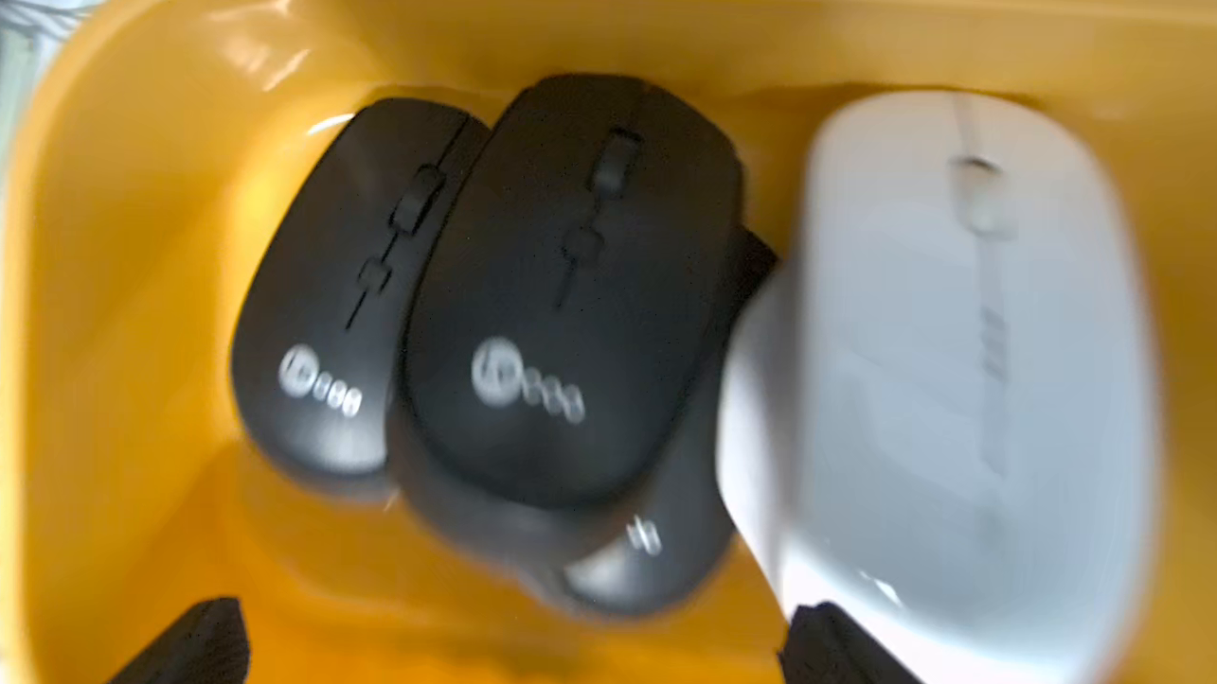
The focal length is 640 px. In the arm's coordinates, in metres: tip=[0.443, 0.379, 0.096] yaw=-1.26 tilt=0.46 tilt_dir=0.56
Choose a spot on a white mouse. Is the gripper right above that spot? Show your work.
White mouse: at (958, 356)
Going straight down, the gripper lands at: (537, 571)
Error right in the picture ≈ 0.073 m
Error up in the picture ≈ 0.037 m
Picture right, in the arm's axes = (cos(yaw), sin(yaw)) = (cos(-1.26), sin(-1.26)) = (0.306, -0.952)
Picture up, in the arm's axes = (-sin(yaw), cos(yaw)) = (0.952, 0.306)
Move = error right * picture right + error up * picture up = 0.073 * (0.306, -0.952) + 0.037 * (0.952, 0.306) = (0.058, -0.058) m
New position = tip + move = (0.443, 0.379) + (0.058, -0.058) = (0.501, 0.321) m
Length of the move = sqrt(0.058^2 + (-0.058)^2) = 0.082 m
Lined up (within 0.02 m)? 0.082 >= 0.02, so no
